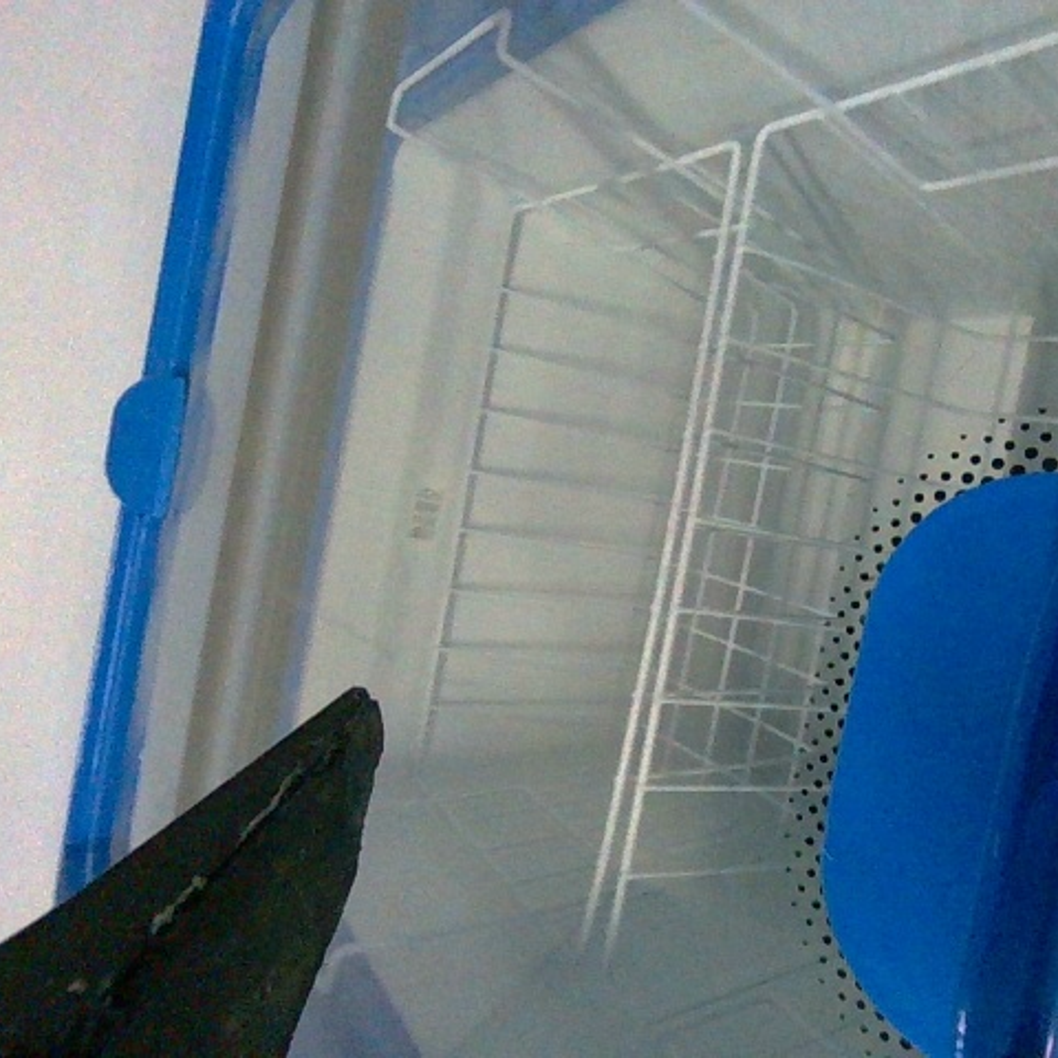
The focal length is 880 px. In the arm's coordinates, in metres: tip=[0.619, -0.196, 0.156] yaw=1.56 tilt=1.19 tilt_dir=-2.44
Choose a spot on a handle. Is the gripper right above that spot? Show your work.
Handle: at (979, 748)
Spot straight below the gripper: (913, 736)
Offset right in the picture ≈ 0.011 m
Offset up in the picture ≈ -0.002 m
Picture right, in the arm's axes = (cos(yaw), sin(yaw)) = (cos(1.56), sin(1.56)) = (0.011, 1.000)
Picture up, in the arm's axes = (-sin(yaw), cos(yaw)) = (-1.000, 0.011)
Move = offset right · picture right + offset up · picture up = 0.011 · (0.011, 1.000) + (-0.002) · (-1.000, 0.011) = (0.002, 0.011) m
Target = tip + move = (0.619, -0.196) + (0.002, 0.011) = (0.621, -0.185) m
Distance to move = √(0.002² + 0.011²) = 0.011 m
Lined up (within 0.02 m)? 0.011 < 0.02, so yes
